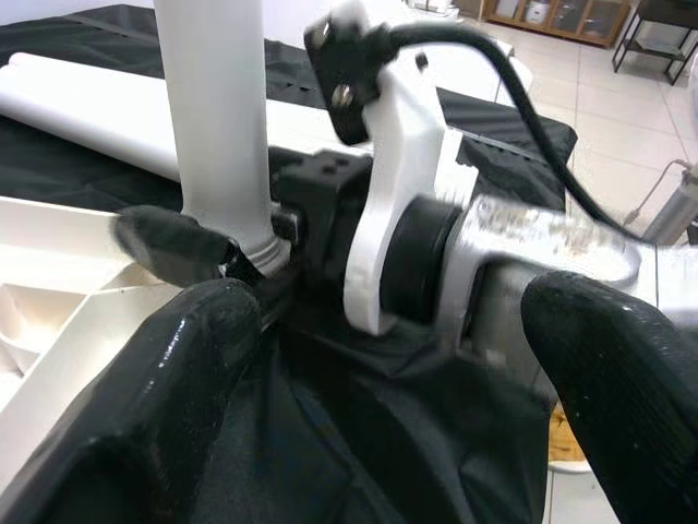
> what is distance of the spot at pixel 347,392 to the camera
Its depth is about 0.180 m.
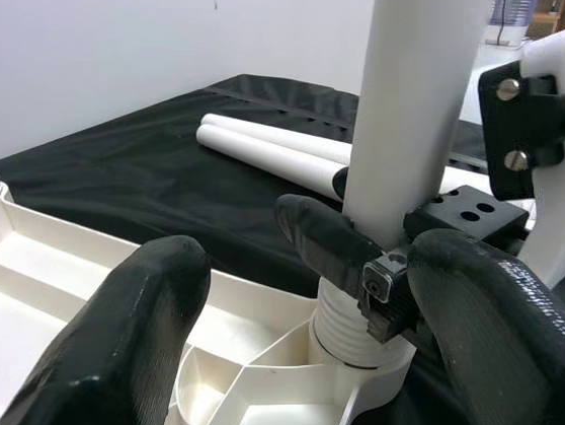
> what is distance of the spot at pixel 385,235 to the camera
Its depth is about 0.174 m.
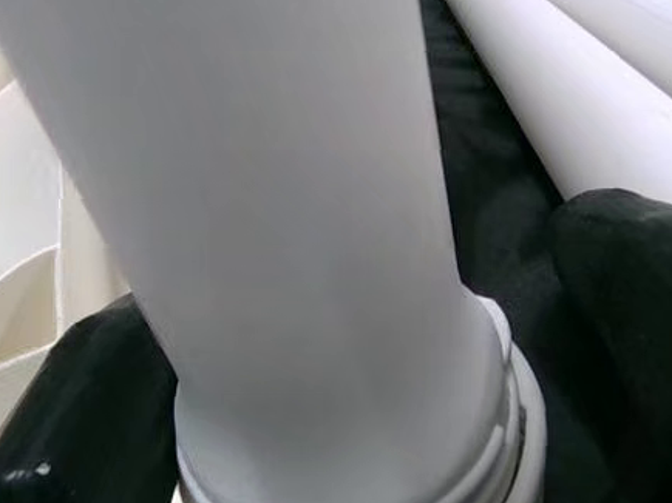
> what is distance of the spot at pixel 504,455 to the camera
Its depth is about 0.072 m.
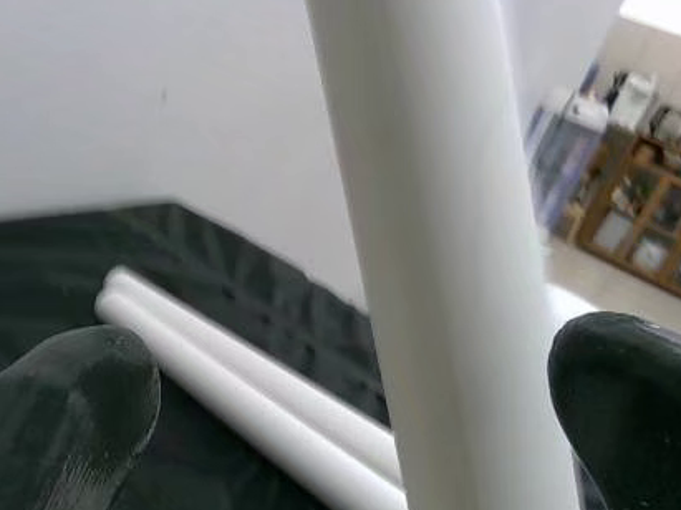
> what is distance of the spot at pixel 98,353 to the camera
Its depth is about 0.083 m.
